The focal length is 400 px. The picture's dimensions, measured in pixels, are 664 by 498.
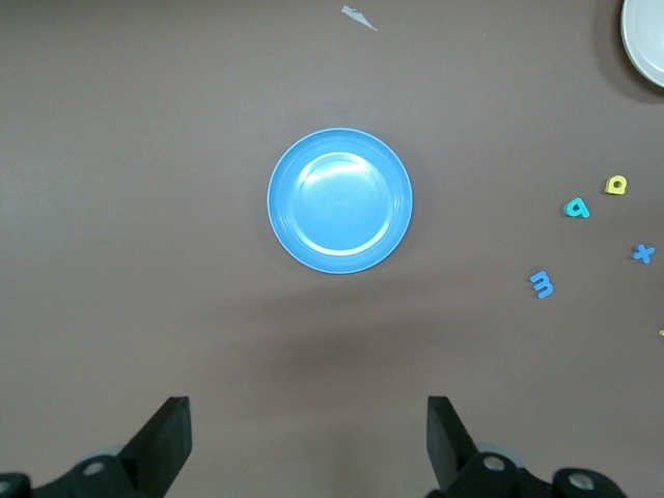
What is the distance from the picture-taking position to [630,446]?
0.61 m

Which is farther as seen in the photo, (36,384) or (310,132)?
(36,384)

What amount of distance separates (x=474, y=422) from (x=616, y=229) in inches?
13.82

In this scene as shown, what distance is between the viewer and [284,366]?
23.79 inches

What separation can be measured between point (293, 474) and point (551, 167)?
23.64 inches

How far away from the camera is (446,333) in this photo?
1.947ft

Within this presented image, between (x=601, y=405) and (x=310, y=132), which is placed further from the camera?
(x=601, y=405)

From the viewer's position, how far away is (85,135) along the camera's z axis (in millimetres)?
563

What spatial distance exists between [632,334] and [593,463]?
210 mm

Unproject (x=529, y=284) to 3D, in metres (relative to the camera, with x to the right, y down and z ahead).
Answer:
(0.283, 0.045, 0.582)

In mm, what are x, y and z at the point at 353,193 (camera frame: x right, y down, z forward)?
(25, -84, 563)

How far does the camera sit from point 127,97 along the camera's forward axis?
0.56m

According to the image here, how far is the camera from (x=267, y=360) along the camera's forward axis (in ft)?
1.98

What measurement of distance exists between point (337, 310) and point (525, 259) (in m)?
0.28

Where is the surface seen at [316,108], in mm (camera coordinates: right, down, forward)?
(-25, -200, 554)

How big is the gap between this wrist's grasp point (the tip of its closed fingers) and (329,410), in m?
0.48

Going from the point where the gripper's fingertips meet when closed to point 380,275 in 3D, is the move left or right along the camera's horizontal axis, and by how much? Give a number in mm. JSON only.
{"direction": "right", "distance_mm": 76}

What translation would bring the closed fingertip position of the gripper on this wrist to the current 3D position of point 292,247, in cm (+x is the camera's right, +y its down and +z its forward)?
(-5.0, -7.1, 39.6)

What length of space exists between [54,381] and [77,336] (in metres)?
0.08

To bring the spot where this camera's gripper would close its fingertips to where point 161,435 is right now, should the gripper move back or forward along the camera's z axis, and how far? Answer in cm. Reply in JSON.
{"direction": "back", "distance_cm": 4.0}

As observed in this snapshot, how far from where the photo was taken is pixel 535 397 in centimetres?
60.5

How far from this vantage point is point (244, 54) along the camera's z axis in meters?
0.55

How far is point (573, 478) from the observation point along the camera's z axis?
0.316 feet

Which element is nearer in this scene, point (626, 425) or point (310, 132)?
point (310, 132)

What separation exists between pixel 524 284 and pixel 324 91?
1.300ft
